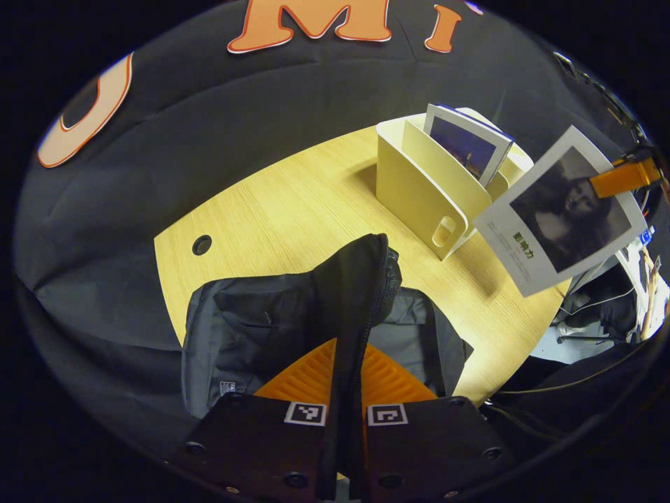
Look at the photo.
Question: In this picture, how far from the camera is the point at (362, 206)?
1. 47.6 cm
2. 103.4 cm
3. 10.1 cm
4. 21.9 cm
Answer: 1.

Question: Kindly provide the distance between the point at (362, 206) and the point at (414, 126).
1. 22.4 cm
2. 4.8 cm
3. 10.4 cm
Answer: 1.

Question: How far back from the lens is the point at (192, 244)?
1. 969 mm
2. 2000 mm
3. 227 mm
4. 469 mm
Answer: 4.

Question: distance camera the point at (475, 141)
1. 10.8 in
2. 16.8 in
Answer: 1.

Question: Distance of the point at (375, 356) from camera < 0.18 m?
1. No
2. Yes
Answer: 2.

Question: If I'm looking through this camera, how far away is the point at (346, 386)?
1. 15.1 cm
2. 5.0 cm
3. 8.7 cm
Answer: 3.

